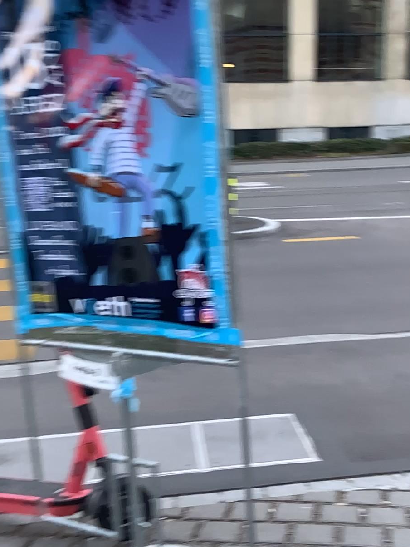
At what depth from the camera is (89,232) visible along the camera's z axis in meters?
2.32

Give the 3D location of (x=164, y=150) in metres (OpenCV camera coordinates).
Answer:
(-0.12, -0.35, 2.09)

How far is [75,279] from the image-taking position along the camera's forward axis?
2.40 meters

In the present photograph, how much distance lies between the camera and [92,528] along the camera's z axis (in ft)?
10.0

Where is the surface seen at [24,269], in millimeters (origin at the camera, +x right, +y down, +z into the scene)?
(-616, -12, 2506)

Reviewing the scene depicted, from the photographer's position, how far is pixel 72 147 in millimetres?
2286

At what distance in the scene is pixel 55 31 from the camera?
2245 mm

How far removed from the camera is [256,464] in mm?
3661

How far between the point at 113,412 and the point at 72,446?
0.48 meters

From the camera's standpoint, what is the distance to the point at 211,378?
182 inches

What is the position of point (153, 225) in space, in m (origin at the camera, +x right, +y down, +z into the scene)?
(-0.15, -0.14, 2.17)

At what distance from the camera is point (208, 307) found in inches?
84.4

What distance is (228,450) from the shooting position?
12.7ft
